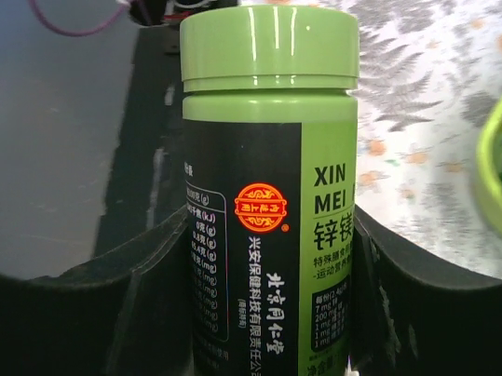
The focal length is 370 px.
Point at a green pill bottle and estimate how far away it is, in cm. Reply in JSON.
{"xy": [270, 114], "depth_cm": 8.2}
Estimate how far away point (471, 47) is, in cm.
43.2
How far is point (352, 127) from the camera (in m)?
0.094
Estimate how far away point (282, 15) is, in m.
0.080
